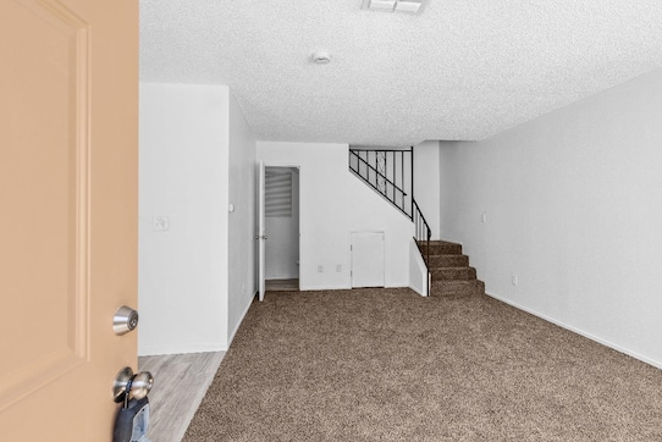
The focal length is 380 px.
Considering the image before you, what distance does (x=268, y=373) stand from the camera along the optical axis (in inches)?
118

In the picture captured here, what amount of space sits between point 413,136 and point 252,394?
4390 millimetres

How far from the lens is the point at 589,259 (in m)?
3.78

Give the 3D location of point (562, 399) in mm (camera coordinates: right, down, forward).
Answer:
(1548, 1193, 2516)

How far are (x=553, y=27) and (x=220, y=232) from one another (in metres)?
3.03

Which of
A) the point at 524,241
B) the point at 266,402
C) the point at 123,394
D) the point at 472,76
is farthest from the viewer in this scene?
the point at 524,241

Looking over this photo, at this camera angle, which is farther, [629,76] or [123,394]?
[629,76]

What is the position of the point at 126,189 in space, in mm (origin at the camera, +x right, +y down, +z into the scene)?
(-407, -63, 767)

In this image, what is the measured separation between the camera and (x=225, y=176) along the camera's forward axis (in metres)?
3.56

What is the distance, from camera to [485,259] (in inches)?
231

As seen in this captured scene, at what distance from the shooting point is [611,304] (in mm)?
3529

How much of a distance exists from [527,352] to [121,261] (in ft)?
11.9

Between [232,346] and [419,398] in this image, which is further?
[232,346]

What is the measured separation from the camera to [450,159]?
700 cm

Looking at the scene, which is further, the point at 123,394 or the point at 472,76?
the point at 472,76

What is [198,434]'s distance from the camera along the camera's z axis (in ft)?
7.12

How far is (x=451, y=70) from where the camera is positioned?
3036 mm

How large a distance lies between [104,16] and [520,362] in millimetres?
3575

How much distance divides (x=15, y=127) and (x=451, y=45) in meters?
2.67

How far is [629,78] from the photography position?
3245 mm

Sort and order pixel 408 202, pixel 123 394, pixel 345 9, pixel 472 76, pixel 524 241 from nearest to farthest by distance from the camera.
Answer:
pixel 123 394, pixel 345 9, pixel 472 76, pixel 524 241, pixel 408 202

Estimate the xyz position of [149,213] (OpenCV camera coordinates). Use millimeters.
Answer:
(-1631, -75, 3466)

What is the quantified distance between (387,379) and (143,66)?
3.11 metres
